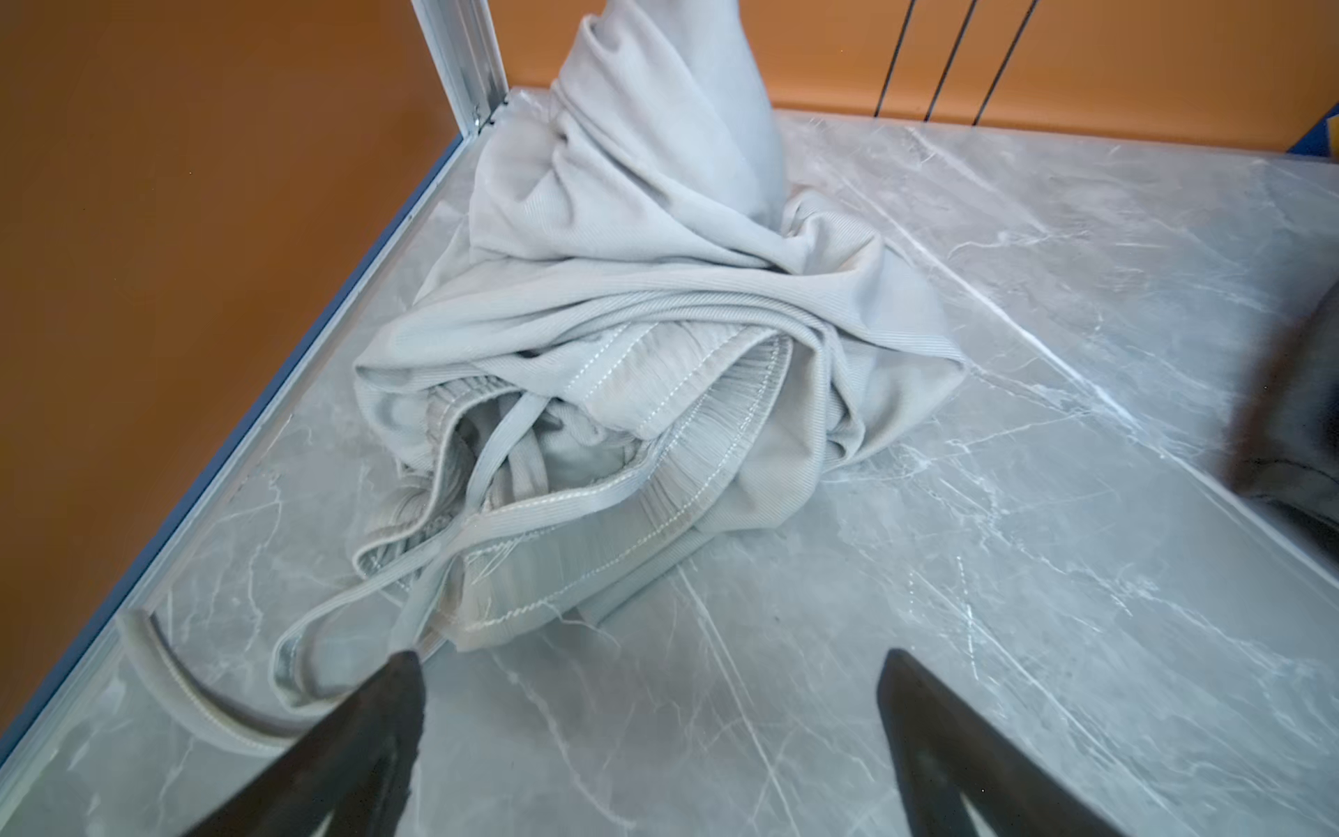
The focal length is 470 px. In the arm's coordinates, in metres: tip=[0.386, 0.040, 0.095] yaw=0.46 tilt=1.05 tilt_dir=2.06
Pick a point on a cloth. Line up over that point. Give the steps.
Cloth: pixel (667, 341)
Going straight down, the gripper lands at: (660, 707)
Error right in the image ≈ 0.004 m
Error up in the image ≈ 0.094 m
Image right, in the arm's axes = (cos(yaw), sin(yaw)) = (cos(0.46), sin(0.46)) = (0.896, 0.444)
Image up, in the arm's axes = (-sin(yaw), cos(yaw)) = (-0.444, 0.896)
Move = error right × image right + error up × image up = 0.004 × (0.896, 0.444) + 0.094 × (-0.444, 0.896) = (-0.038, 0.086) m
Goal = tip + move = (0.386, 0.040) + (-0.038, 0.086) = (0.348, 0.126) m
Length of the move = √((-0.038)² + 0.086²) = 0.094 m
Lined up already (within 0.02 m)? 0.094 ≥ 0.02, so no
